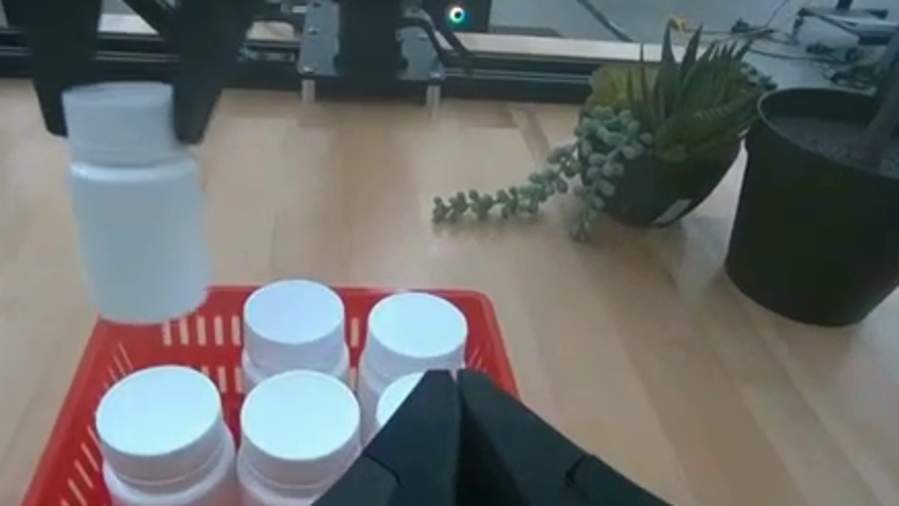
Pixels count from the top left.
Compared with panning left, does panning the camera right carry more or less chance of the bottle at x=138, y=195 blocking the middle of the view? Return JSON. -> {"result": "less"}
After flipping this image so left swaps with right, is the cap at x=160, y=425 on the left or right? Return JSON. -> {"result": "right"}
